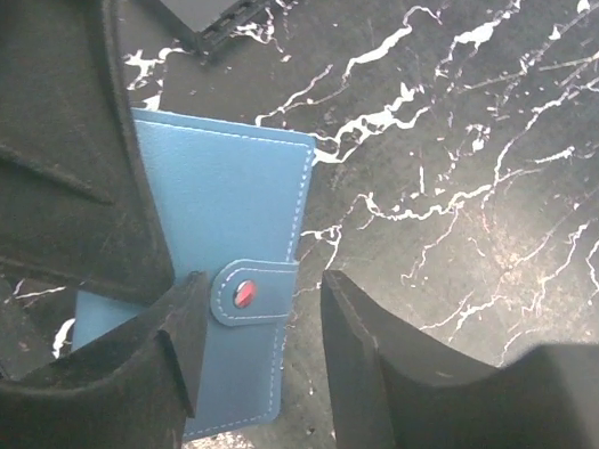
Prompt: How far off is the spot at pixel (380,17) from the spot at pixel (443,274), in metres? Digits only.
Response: 0.185

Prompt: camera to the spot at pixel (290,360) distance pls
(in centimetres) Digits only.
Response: 28.3

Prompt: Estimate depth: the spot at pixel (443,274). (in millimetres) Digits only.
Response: 299

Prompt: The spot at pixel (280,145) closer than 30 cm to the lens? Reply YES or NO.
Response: YES

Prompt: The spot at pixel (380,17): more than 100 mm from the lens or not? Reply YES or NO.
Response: YES

